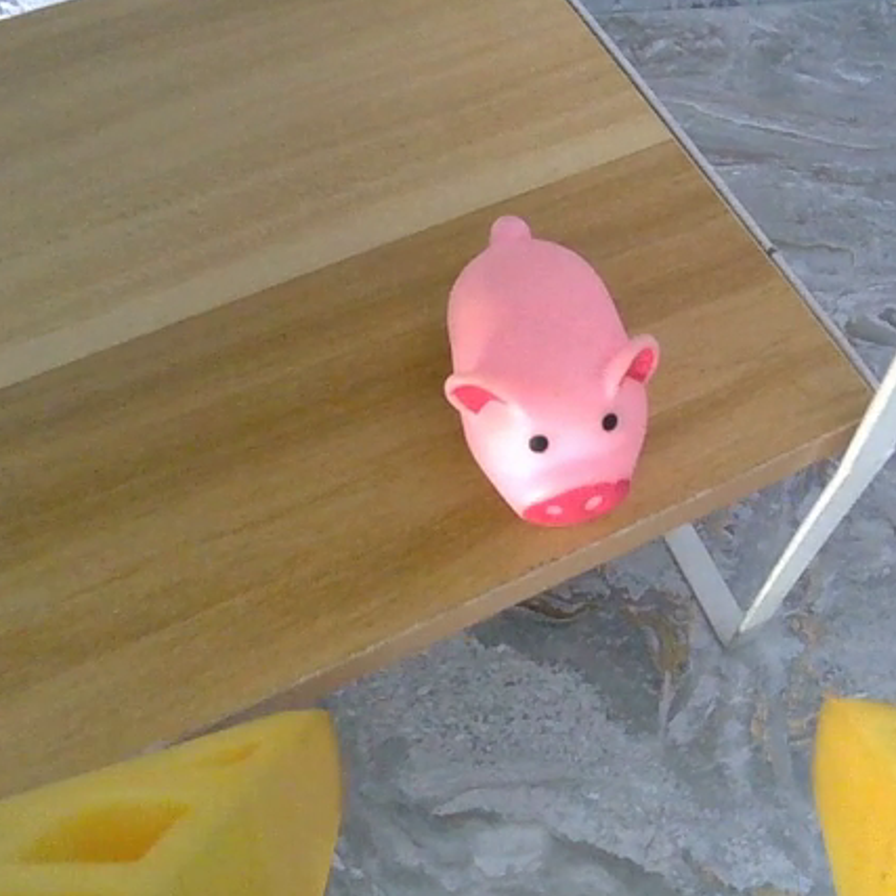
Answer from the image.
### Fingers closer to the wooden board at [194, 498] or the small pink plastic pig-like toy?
It's the small pink plastic pig-like toy.

